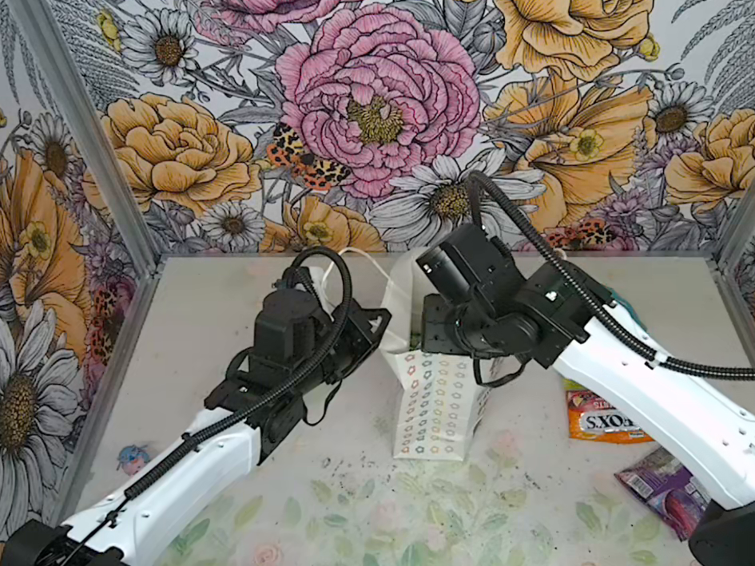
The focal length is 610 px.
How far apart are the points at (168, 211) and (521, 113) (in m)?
0.699
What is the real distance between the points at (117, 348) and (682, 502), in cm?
101.3
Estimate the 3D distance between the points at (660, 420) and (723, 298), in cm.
83.1
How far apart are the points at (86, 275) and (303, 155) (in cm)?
43.0
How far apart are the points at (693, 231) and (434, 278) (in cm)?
88.0
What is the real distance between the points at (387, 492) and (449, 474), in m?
0.099
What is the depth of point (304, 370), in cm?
59.5
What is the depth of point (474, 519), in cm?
89.5
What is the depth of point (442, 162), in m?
1.105
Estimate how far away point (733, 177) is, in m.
1.143
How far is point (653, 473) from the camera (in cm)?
90.7
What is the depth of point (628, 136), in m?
1.072
